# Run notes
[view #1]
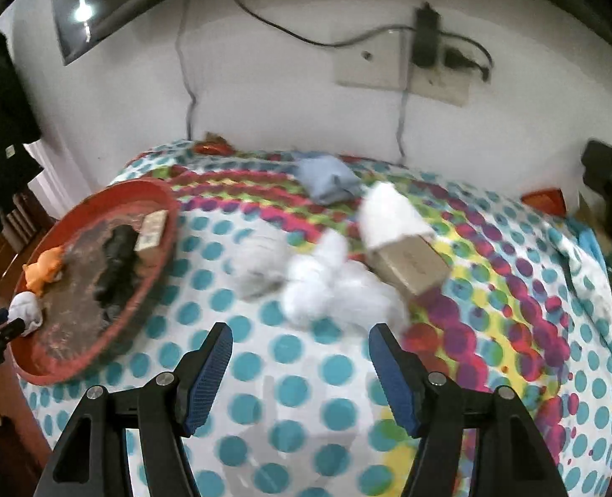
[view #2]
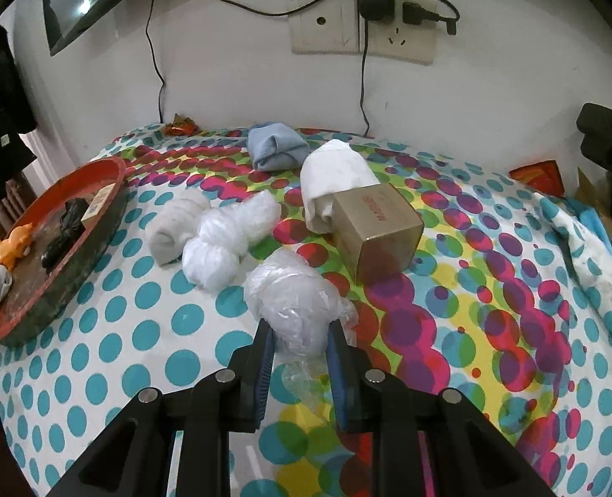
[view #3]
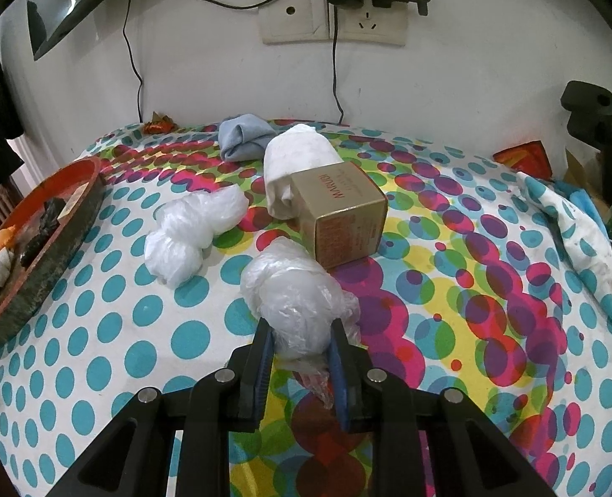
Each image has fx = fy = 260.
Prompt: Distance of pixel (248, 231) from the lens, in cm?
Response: 18 centimetres

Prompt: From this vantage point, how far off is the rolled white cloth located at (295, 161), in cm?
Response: 16 centimetres

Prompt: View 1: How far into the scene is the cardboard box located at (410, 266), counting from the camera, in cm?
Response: 18 centimetres

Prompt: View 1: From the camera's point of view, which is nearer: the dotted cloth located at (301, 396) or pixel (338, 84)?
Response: the dotted cloth located at (301, 396)

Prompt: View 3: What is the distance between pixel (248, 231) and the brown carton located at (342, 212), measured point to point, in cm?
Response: 8 centimetres

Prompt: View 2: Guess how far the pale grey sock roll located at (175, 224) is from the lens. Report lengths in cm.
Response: 17 centimetres

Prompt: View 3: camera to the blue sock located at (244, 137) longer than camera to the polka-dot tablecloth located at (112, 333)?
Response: yes

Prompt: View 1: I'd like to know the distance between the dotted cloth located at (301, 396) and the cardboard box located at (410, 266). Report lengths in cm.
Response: 12 centimetres

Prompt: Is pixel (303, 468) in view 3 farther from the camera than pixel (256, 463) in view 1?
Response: no

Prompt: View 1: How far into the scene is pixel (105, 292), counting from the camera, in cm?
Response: 20 centimetres

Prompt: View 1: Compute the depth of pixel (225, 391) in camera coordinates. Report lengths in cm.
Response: 17 centimetres

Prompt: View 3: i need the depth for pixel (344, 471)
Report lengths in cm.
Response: 8 centimetres

